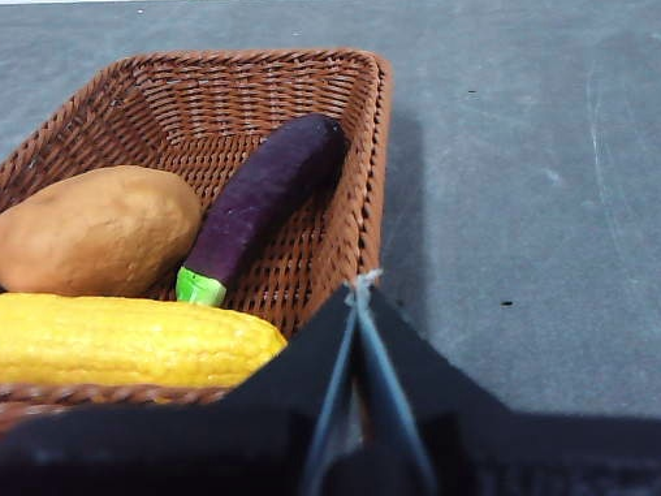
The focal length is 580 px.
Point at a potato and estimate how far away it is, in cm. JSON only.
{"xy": [103, 231], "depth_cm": 25.1}
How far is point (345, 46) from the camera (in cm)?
58.2
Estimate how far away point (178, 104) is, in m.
0.412
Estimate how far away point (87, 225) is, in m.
0.250
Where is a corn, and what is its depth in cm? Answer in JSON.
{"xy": [17, 337], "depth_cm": 21.5}
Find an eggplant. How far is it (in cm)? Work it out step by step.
Position in the image: (299, 158)
Edge pixels: (227, 183), (277, 229)
Apparent size = √((277 - 227)² + (229 - 183)²) = 68 px
Physical size ≈ 3.7 cm
Depth = focal length · physical size / apparent size = 580 · 3.7 / 68 = 31.6 cm
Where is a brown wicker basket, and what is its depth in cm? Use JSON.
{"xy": [188, 112], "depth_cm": 41.4}
